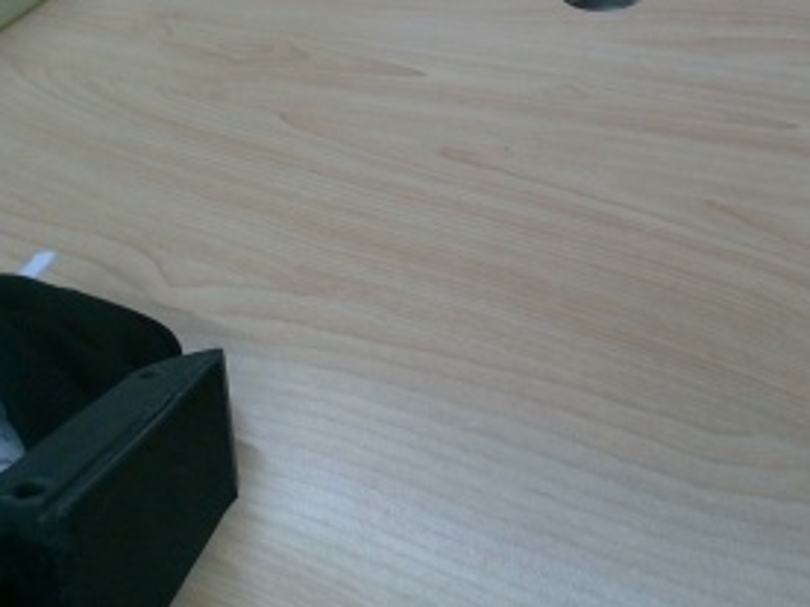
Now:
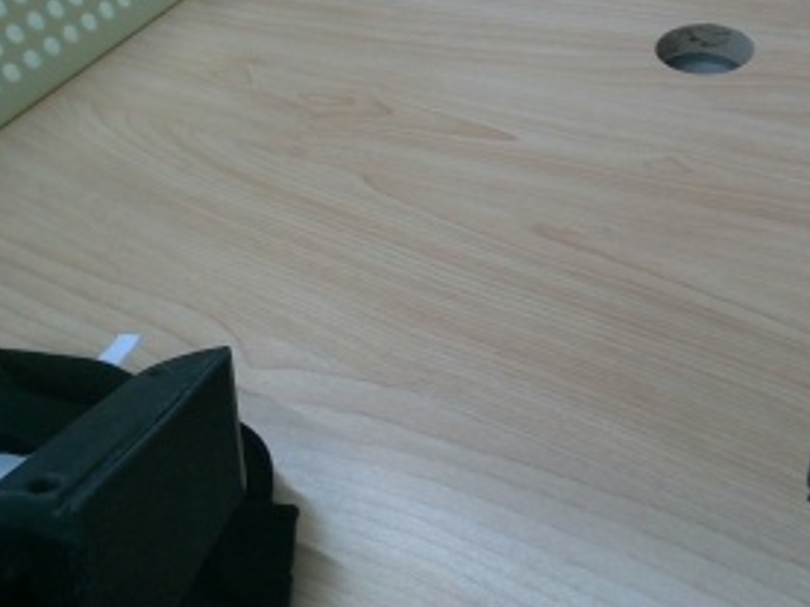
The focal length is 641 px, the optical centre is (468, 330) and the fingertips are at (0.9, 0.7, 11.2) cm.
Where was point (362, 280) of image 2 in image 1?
[277, 204]
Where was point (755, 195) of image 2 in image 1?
[643, 113]
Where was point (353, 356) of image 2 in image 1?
[268, 270]
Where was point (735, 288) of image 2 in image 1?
[620, 193]
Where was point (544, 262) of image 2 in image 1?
[448, 180]
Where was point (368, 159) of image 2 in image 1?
[285, 99]
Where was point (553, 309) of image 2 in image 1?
[454, 219]
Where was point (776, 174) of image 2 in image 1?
[663, 95]
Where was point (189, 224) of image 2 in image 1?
[110, 165]
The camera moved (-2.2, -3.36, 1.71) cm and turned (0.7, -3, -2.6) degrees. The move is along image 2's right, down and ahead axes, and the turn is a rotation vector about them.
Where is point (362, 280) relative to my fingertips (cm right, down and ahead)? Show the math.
Same point in image 1: (277, 204)
Lens distortion: small
Without the rotation = (277, 204) rotated by (-0.7, 3, 2.6) degrees = (319, 206)
Parallax in y = 206 - 280 = -74 px
Pixels from centre = 206 - 330 = -124 px
Depth = (focal length × move down - pixels from centre × move ahead) / parallax = (641 × (-3.36) - (-124) × 1.71) / (-74) = (-2153.76 - (-212.04)) / (-74) = -1941.72 / (-74) = 26.2 cm
Right of the camera = (x - centre x) × depth / focal length = (362 - 468) × 26.2 / 641 = -4.3 cm
Down from the camera = (y - centre y) × depth / focal length = (280 - 330) × 26.2 / 641 = -2.0 cm
Offset = (right, down, depth) - fingertips = (-4.3, -2.0, 26.2) - (0.9, 0.7, 11.2) = (-5.2, -2.7, 15.0) cm
Would the fingertips close on that exact spot? no
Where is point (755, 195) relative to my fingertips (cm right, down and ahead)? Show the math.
Same point in image 1: (643, 113)
Lens distortion: small
Without the rotation = (643, 113) rotated by (-0.7, 3, 2.6) degrees = (689, 127)
Parallax in y = 127 - 195 = -68 px
Pixels from centre = 127 - 330 = -203 px
Depth = (focal length × move down - pixels from centre × move ahead) / parallax = (641 × (-3.36) - (-203) × 1.71) / (-68) = (-2153.76 - (-347.13)) / (-68) = -1806.63 / (-68) = 26.6 cm
Right of the camera ≈ 12.0 cm
Down from the camera ≈ -5.7 cm
Offset = (right, down, depth) - fingertips = (12.0, -5.7, 26.6) - (0.9, 0.7, 11.2) = (11.1, -6.4, 15.4) cm
Would the fingertips close on that exact spot? no
